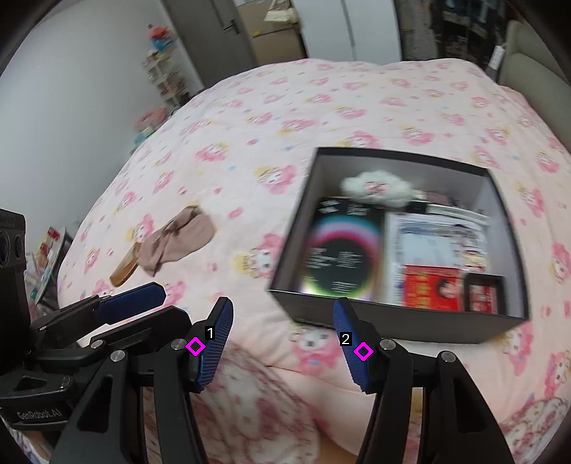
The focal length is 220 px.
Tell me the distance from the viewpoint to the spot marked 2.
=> 7.2 centimetres
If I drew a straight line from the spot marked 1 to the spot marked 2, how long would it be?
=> 6.5 centimetres
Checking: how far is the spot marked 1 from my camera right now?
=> 7.5 centimetres
